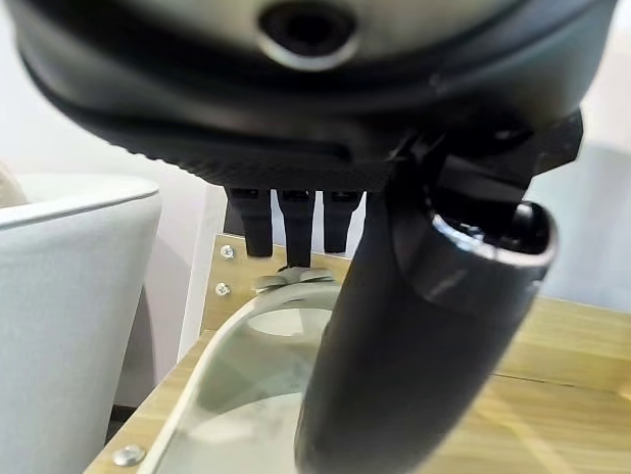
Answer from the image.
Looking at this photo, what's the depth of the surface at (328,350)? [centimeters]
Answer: The distance between the lens and the surface at (328,350) is 8 centimeters.
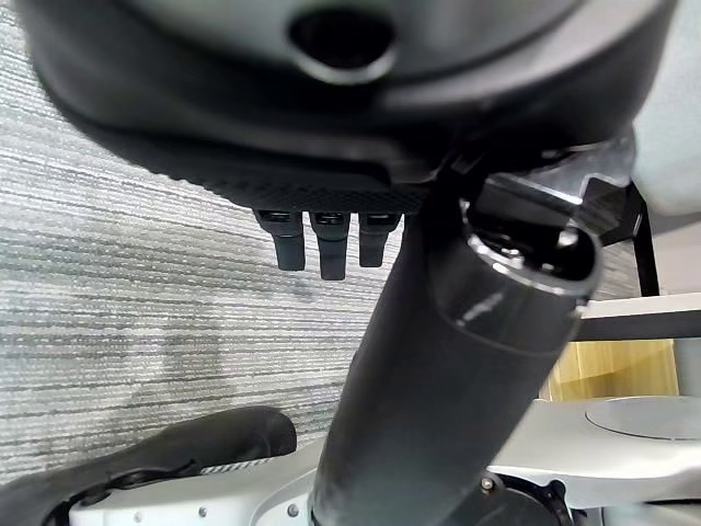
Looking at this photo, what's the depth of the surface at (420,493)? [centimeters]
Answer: The distance between the lens and the surface at (420,493) is 7 centimeters.
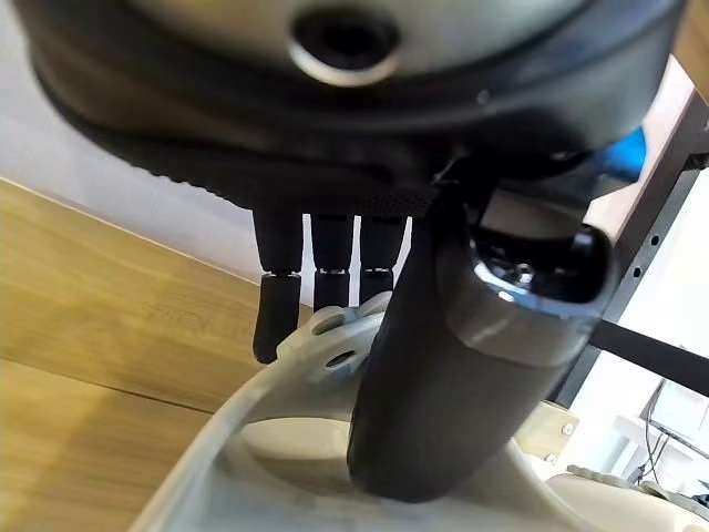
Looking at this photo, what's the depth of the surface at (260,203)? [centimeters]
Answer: The distance between the lens and the surface at (260,203) is 7 centimeters.
